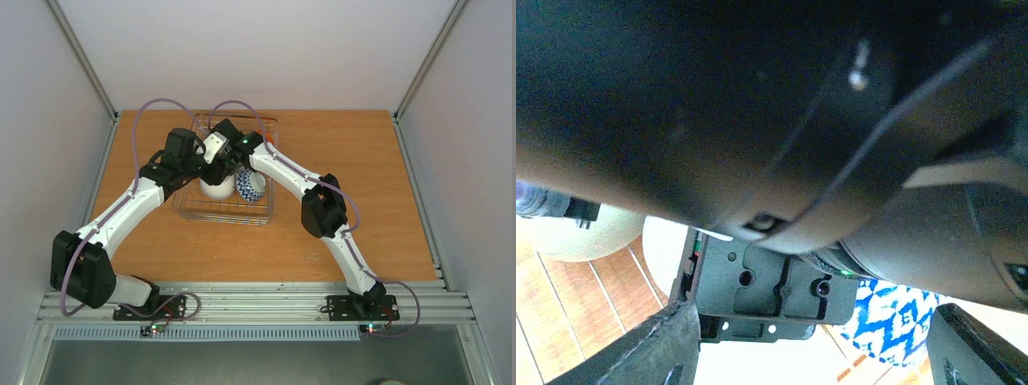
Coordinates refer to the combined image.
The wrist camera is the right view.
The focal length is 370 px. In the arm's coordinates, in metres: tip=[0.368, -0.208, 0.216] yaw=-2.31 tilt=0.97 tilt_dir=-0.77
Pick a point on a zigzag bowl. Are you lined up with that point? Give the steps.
Zigzag bowl: pixel (897, 320)
Where the gripper would land if lowered straight down: (800, 370)
Gap right in the picture ≈ 0.051 m
Gap up in the picture ≈ 0.020 m
Picture right, in the arm's axes = (cos(yaw), sin(yaw)) = (cos(-2.31), sin(-2.31)) = (-0.674, -0.739)
Picture up, in the arm's axes = (-sin(yaw), cos(yaw)) = (0.739, -0.674)
Move = gap right × picture right + gap up × picture up = 0.051 × (-0.674, -0.739) + 0.020 × (0.739, -0.674) = (-0.020, -0.051) m
New position = tip + move = (0.368, -0.208) + (-0.020, -0.051) = (0.348, -0.259) m
Distance to move = √((-0.020)² + (-0.051)²) = 0.055 m
Lined up (within 0.02 m)? 0.055 ≥ 0.02, so no
